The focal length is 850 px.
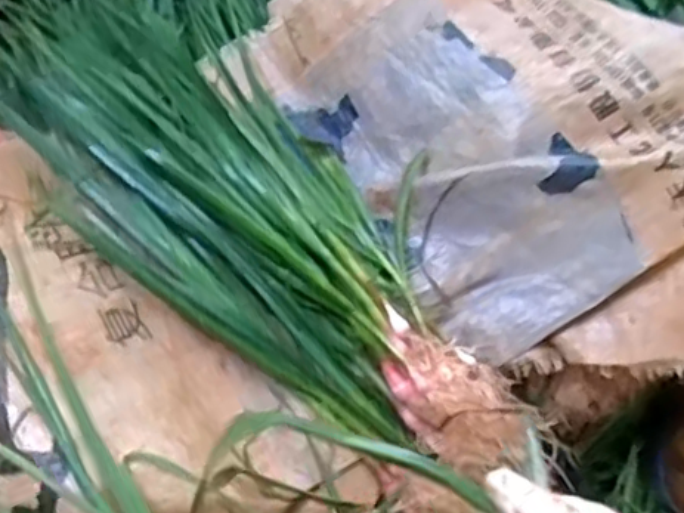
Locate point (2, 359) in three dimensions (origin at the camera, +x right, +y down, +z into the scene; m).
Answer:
(-0.229, 0.069, 0.561)

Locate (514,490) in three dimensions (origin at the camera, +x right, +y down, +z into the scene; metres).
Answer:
(0.074, 0.101, 0.370)

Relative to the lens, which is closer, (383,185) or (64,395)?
(64,395)

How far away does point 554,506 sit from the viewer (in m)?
0.364

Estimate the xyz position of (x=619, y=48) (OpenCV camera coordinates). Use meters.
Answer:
(0.216, -0.162, 0.683)

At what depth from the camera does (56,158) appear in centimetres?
67.5

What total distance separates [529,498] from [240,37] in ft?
1.778

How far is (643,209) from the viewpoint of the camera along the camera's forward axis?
0.655 metres

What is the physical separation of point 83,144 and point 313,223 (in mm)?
202

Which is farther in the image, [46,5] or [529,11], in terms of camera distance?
[46,5]

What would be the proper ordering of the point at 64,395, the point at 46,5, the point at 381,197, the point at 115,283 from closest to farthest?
1. the point at 64,395
2. the point at 115,283
3. the point at 381,197
4. the point at 46,5

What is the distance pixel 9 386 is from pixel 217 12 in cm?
41.8

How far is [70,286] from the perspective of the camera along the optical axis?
62.1cm

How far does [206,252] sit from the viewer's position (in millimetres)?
679

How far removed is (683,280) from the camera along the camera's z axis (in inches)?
26.14

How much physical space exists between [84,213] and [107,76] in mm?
144

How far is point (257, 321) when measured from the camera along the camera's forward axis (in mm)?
676

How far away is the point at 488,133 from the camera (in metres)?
0.690

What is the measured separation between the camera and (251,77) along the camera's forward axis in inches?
30.14

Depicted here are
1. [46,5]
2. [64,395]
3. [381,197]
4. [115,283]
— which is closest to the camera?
[64,395]

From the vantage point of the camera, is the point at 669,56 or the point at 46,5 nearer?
the point at 669,56

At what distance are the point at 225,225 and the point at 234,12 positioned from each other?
245 millimetres

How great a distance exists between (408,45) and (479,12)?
6.3 centimetres
